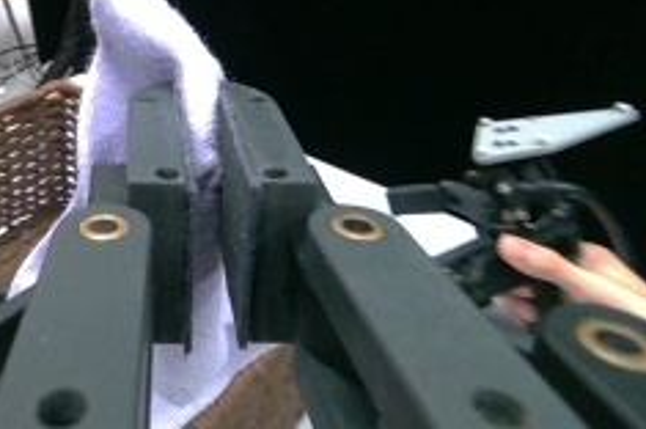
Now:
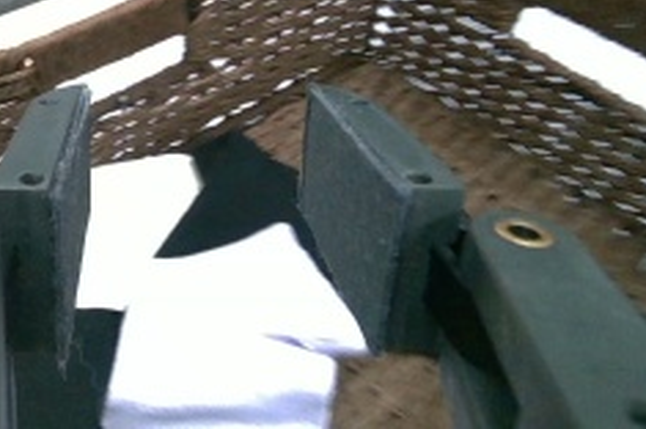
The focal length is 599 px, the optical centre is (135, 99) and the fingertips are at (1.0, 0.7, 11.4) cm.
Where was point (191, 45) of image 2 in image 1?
out of view
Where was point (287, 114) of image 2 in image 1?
[1, 253]
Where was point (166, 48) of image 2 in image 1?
out of view
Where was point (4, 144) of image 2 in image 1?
out of view
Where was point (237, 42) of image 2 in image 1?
out of view
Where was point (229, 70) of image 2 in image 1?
out of view
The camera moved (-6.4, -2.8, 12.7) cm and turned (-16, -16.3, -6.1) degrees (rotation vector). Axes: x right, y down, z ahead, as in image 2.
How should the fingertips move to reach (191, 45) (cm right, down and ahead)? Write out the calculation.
Match in image 1: out of view, so can't triangulate
Depth ~ 30.1 cm
Right of the camera = (x - centre x) * depth / focal length = (191 - 135) * 30.1 / 599 = 2.8 cm
Down from the camera = (y - centre y) * depth / focal length = (45 - 99) * 30.1 / 599 = -2.7 cm
Offset = (right, down, depth) - fingertips = (2.8, -2.7, 30.1) - (1.0, 0.7, 11.4) = (1.8, -3.4, 18.7) cm
If I closed now, would that point be between the fingertips? no
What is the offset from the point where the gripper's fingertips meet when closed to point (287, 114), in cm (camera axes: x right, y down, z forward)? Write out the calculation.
Match in image 1: (1, 253)
Lens distortion: small
Corrected for the turn = (1, 253) rotated by (16, 16.3, 6.1) degrees = (170, 75)
Parallax in x = 170 - 287 = -117 px
Pixels from centre = 170 - 135 = 35 px
Depth = (focal length * move right - pixels from centre * move ahead) / parallax = (599 * (-6.4) - 35 * 12.7) / (-117) = (-3833.6 - 444.5) / (-117) = -4278.1 / (-117) = 36.6 cm
Right of the camera = (x - centre x) * depth / focal length = (287 - 135) * 36.6 / 599 = 9.3 cm
Down from the camera = (y - centre y) * depth / focal length = (114 - 99) * 36.6 / 599 = 0.9 cm
Offset = (right, down, depth) - fingertips = (9.3, 0.9, 36.6) - (1.0, 0.7, 11.4) = (8.3, 0.2, 25.2) cm
If I closed now, would that point be between the fingertips? no
